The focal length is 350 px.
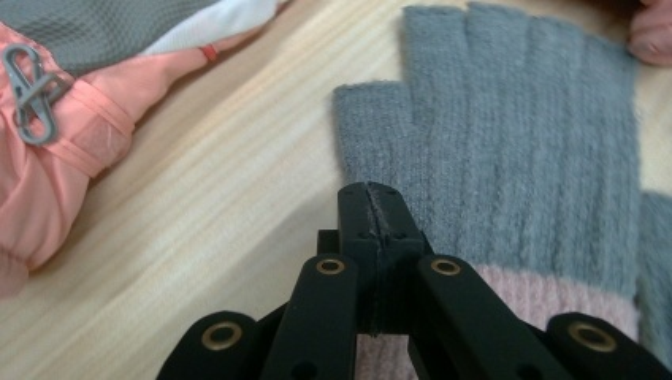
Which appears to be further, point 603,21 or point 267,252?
point 603,21

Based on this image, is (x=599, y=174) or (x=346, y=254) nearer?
(x=346, y=254)

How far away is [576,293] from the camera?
0.12 m

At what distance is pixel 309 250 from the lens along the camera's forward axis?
0.12 m

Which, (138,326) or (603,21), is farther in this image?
(603,21)

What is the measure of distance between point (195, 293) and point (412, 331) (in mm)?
75

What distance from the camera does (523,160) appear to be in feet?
0.42

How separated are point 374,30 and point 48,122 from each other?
0.390 ft

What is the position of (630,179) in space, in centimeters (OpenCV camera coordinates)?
(10.9, -0.4, 12.7)

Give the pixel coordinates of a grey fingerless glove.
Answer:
(509,151)

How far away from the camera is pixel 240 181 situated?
0.414ft

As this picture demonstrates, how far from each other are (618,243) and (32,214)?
0.18m

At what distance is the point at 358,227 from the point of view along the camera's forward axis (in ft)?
0.26

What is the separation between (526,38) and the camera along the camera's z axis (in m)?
0.14

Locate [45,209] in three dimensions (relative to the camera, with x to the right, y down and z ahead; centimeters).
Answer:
(-8.1, 0.5, 9.5)

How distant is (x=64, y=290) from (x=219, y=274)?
52mm

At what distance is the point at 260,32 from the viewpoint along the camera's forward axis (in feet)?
0.47

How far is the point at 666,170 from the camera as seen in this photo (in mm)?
128
